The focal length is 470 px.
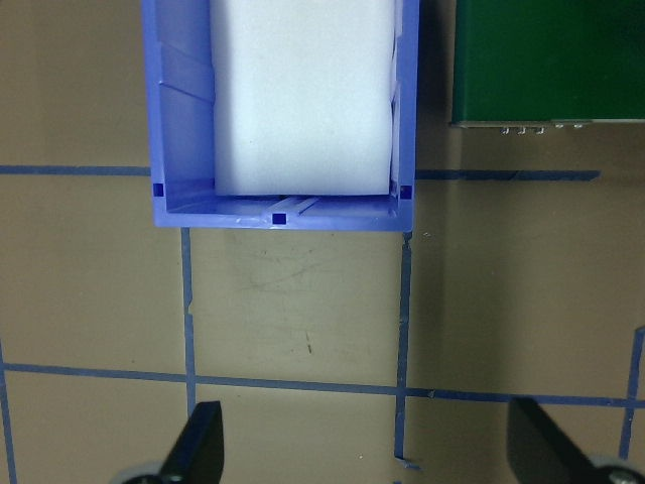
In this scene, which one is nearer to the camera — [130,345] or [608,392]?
[608,392]

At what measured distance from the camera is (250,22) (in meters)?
0.43

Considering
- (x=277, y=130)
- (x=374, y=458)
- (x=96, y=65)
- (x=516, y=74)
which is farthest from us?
(x=374, y=458)

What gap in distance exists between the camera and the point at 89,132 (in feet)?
1.64

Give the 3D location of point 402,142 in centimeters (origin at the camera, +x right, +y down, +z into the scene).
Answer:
(5.5, -7.2, 33.8)

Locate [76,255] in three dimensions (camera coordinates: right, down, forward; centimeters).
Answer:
(-28.3, 1.5, 52.6)

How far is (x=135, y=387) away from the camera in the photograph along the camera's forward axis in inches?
21.47

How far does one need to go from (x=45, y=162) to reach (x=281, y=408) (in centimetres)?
37.8

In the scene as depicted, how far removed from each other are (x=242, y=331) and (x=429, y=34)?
0.36m

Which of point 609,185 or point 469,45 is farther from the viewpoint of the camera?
point 609,185

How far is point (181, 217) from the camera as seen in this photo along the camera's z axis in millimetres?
360

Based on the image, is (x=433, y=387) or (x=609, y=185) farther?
(x=433, y=387)

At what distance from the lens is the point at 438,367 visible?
1.637ft

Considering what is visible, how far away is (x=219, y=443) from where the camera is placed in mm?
138

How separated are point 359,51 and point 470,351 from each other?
0.32 m

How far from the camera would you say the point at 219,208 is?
39.7 cm

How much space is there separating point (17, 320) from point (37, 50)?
0.30 meters

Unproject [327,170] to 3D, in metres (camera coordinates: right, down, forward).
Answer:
(0.000, -0.069, 0.449)

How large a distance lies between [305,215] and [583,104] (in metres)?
0.24

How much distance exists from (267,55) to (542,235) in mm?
320

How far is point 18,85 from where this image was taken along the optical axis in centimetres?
50.0

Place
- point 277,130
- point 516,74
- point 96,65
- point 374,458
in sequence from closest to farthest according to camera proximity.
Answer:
point 516,74
point 277,130
point 96,65
point 374,458

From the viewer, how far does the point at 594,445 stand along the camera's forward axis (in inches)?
19.44
